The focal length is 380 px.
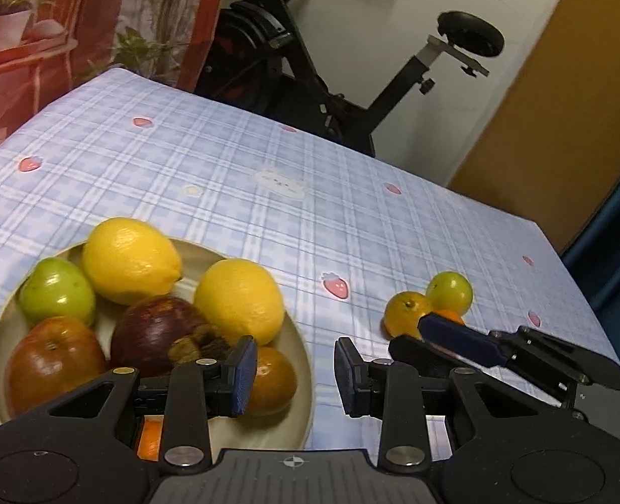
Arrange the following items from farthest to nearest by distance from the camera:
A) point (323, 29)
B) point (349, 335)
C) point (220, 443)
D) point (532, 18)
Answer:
point (323, 29), point (532, 18), point (349, 335), point (220, 443)

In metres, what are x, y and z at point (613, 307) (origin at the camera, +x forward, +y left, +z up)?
(0.557, -0.603, -0.106)

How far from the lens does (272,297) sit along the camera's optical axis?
219mm

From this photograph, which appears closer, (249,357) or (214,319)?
(249,357)

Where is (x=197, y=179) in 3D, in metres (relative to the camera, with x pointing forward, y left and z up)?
(0.358, 0.112, 0.072)

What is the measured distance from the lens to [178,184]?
34.2 cm

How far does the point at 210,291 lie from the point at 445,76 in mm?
1273

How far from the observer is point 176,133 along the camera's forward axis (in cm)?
40.8

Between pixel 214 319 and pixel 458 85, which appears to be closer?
pixel 214 319

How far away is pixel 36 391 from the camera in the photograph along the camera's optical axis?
0.117 m

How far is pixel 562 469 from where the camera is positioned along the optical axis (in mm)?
47

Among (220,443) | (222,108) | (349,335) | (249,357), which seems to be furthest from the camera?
(222,108)

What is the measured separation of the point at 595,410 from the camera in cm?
13.6

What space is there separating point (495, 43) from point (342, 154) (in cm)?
62.5

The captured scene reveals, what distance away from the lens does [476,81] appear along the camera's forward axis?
1.132 meters

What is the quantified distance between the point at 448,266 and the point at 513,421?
0.382 metres

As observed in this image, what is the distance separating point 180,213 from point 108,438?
0.908 feet

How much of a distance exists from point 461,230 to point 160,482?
0.528m

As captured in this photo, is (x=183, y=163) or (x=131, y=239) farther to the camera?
(x=183, y=163)

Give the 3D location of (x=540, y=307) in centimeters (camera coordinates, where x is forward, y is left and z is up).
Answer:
(44.9, -32.3, -7.6)

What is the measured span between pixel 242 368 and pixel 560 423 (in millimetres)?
93

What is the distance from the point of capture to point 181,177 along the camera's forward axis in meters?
0.350

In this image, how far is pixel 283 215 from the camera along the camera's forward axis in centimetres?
36.9
